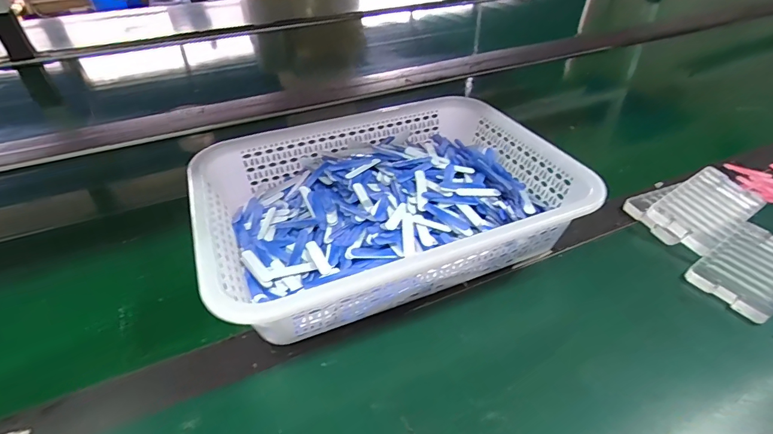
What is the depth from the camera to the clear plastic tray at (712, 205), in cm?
44.7
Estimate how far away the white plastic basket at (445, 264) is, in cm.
44.2
